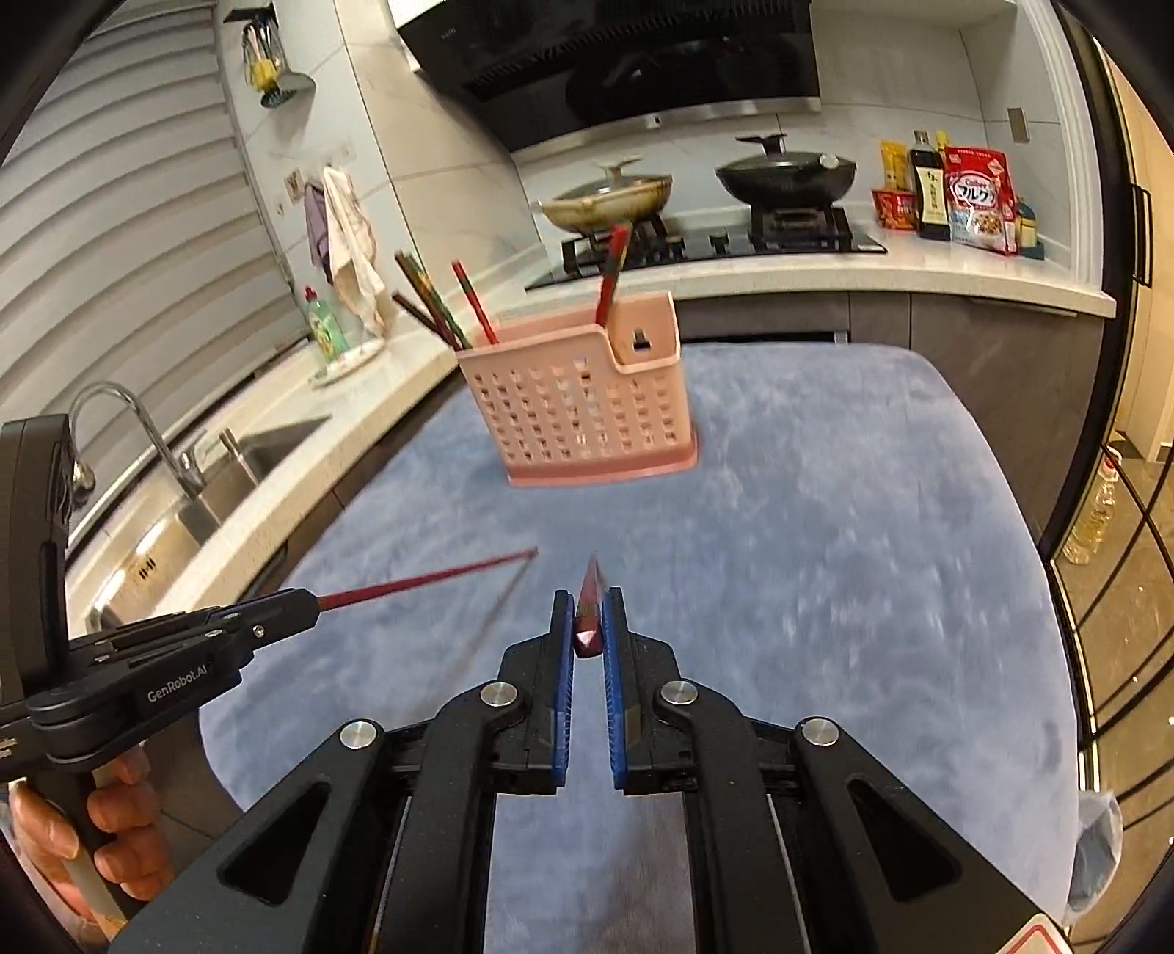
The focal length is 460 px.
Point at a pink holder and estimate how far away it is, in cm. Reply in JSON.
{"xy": [577, 402], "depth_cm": 37.1}
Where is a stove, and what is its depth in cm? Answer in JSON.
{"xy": [797, 230], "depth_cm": 79.8}
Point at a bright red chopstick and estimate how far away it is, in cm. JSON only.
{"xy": [462, 276], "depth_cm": 38.6}
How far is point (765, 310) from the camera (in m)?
0.708
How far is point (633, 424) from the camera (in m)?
0.380
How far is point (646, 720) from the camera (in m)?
0.073
